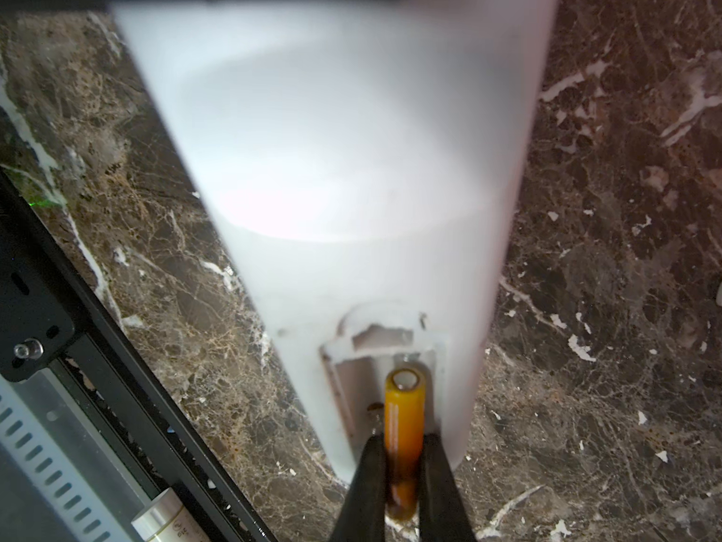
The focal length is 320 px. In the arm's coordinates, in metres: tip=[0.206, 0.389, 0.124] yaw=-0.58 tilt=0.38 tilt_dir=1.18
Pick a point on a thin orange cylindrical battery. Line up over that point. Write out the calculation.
Thin orange cylindrical battery: pixel (404, 384)
Where the gripper would land: (396, 453)
Gap right in the picture ≈ 0.004 m
Gap up in the picture ≈ 0.027 m
Picture right, in the arm's axes = (cos(yaw), sin(yaw)) = (cos(-0.58), sin(-0.58)) = (0.836, -0.548)
Picture up, in the arm's axes = (-sin(yaw), cos(yaw)) = (0.548, 0.836)
Move = gap right × picture right + gap up × picture up = 0.004 × (0.836, -0.548) + 0.027 × (0.548, 0.836) = (0.018, 0.020) m
Target = tip + move = (0.206, 0.389) + (0.018, 0.020) = (0.224, 0.409) m
Length of the move = √(0.018² + 0.020²) = 0.027 m
Already lined up (within 0.02 m)? 0.027 ≥ 0.02, so no
